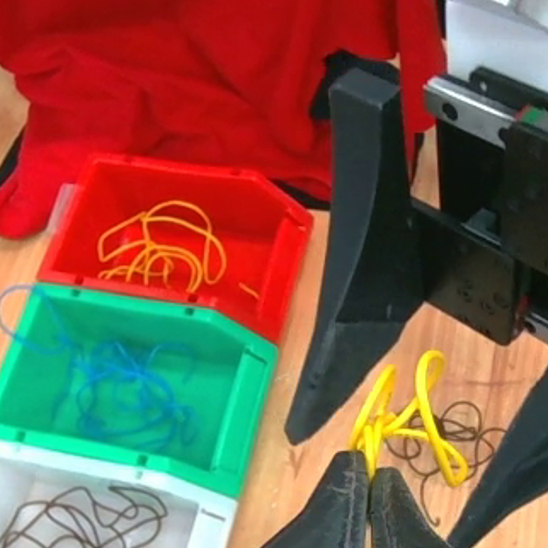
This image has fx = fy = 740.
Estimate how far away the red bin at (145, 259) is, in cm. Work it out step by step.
Real size ≈ 18.5 cm
Opposite edges: (70, 206), (301, 266)
Apparent size = sqrt((301 - 70)^2 + (266 - 206)^2) = 239 px
Distance = focal length * real size / apparent size = 740 * 18.5 / 239 = 57.3 cm
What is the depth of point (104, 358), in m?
0.590
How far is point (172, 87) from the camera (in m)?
0.631
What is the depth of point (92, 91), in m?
0.639
